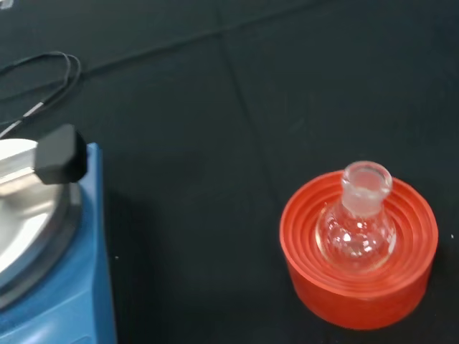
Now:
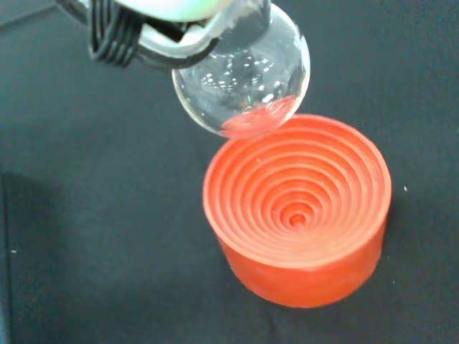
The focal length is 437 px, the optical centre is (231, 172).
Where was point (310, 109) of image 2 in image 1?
[371, 157]
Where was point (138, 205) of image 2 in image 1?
[218, 227]
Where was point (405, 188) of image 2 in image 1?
[452, 236]
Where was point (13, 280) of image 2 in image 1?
[117, 279]
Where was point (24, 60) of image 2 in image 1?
[125, 93]
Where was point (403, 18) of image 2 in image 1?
out of view
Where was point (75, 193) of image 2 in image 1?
[167, 212]
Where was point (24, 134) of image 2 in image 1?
[126, 158]
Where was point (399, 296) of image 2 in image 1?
[438, 328]
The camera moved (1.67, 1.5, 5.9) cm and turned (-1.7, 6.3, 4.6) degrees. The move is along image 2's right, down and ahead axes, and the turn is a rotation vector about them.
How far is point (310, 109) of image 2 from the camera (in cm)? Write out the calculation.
Match in image 1: (371, 157)
Lens distortion: small
With the camera's turn undone = (371, 157) rotated by (1.7, -6.3, -4.6) degrees = (318, 136)
Shift in y = 136 − 109 = 27 px
Pixels from centre = 136 − 172 = -36 px
Depth = (focal length × move down − pixels from centre × move ahead) / shift = (437 × 1.5 − (-36) × 5.9) / 27 = (655.5 − (-212.4)) / 27 = 867.9 / 27 = 32.1 cm
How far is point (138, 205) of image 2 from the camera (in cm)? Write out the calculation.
Match in image 1: (218, 227)
Lens distortion: small
With the camera's turn undone = (218, 227) rotated by (1.7, -6.3, -4.6) degrees = (174, 217)
Shift in x = 174 − 138 = 36 px
Pixels from centre = 174 − 231 = -57 px
Depth = (focal length × move right − pixels from centre × move ahead) / shift = (437 × 1.67 − (-57) × 5.9) / 36 = (729.79 − (-336.3)) / 36 = 1066.09 / 36 = 29.6 cm
